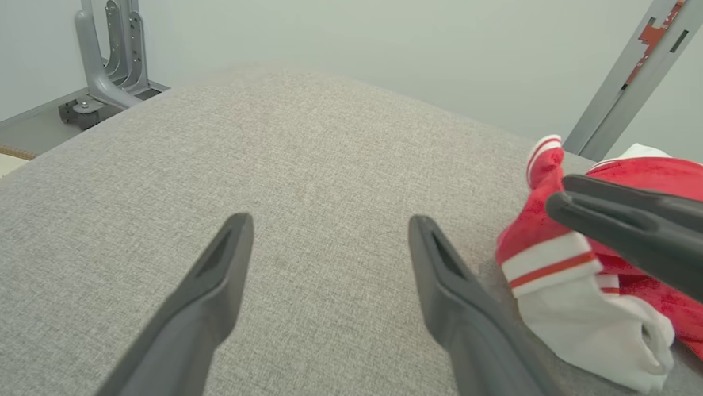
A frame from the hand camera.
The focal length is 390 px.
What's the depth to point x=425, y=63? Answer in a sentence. Seen from the camera, point x=425, y=63 lies at a depth of 743mm.
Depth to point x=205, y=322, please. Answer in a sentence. The camera sees point x=205, y=322 at a depth of 72mm.
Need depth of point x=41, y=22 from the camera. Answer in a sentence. Along the camera's viewing axis, point x=41, y=22 is 673mm out.
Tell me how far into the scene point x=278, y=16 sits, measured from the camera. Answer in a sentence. From the lens, point x=278, y=16 is about 771mm away.
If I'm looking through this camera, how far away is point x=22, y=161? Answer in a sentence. Seen from the camera, point x=22, y=161 lies at a depth of 533mm.
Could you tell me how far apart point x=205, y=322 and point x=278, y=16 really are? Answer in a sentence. The actual distance between point x=205, y=322 and point x=278, y=16 is close to 810mm.
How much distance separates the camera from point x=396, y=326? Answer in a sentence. In this image, the depth of point x=396, y=326 is roughly 210mm.
